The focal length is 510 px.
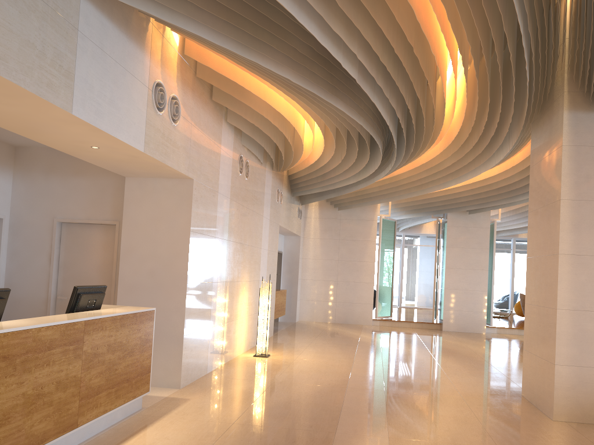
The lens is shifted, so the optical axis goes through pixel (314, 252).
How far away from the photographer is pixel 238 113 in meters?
7.43

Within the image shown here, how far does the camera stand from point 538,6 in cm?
428

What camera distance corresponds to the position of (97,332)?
4352mm

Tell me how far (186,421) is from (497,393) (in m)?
4.30

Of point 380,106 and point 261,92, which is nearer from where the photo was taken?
point 380,106

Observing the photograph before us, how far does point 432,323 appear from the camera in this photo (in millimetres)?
15609

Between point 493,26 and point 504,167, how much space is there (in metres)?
6.95

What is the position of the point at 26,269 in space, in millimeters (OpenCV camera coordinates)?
(-3835, 226, 6839)

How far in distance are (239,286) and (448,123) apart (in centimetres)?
446

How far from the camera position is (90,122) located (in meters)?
4.10

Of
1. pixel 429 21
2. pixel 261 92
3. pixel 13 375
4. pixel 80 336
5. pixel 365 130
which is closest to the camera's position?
pixel 13 375

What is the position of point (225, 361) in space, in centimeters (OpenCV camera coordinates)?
(-142, 175, 823)

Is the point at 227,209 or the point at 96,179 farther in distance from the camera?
the point at 227,209

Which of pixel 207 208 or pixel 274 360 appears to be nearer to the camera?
pixel 207 208

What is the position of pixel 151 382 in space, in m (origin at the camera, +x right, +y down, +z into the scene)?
(-2.02, 1.62, 6.36)

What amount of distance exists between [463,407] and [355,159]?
19.1ft

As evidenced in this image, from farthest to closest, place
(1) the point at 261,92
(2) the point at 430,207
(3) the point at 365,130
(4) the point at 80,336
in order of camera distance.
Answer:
1. (2) the point at 430,207
2. (3) the point at 365,130
3. (1) the point at 261,92
4. (4) the point at 80,336

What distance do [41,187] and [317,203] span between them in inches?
396

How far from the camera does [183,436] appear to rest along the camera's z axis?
458cm

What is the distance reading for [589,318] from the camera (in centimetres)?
577

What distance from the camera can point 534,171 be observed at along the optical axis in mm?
6912

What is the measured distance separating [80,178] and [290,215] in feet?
23.6

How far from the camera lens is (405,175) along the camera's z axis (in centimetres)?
1195
